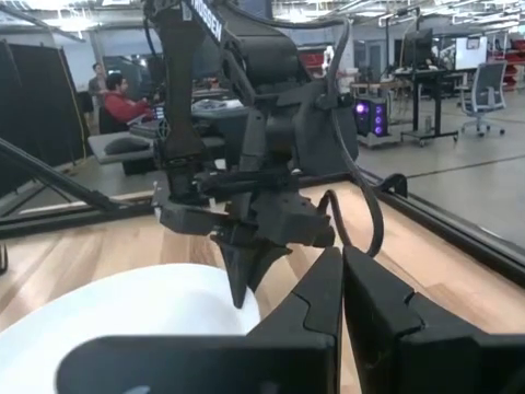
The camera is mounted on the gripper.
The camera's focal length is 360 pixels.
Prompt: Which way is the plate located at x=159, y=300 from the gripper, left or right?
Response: Left

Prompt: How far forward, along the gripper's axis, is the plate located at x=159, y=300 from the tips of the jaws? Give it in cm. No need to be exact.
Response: 24 cm

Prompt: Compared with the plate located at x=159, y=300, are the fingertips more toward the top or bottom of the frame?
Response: Top

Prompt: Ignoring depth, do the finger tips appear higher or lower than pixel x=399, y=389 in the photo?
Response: Higher

